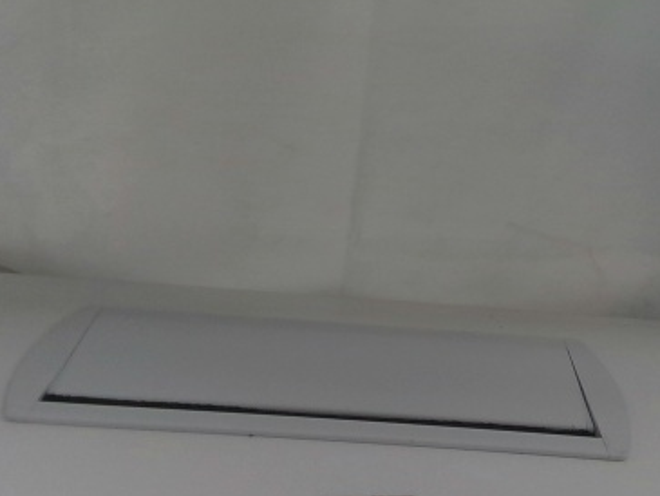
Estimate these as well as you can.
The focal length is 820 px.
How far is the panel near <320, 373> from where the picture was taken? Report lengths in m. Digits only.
0.490
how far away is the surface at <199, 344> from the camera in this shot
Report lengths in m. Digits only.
0.510
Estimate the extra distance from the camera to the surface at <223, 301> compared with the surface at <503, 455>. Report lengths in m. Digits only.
0.143
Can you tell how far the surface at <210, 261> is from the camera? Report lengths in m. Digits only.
0.579
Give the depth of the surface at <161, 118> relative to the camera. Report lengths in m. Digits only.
0.530
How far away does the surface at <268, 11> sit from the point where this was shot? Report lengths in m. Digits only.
0.489
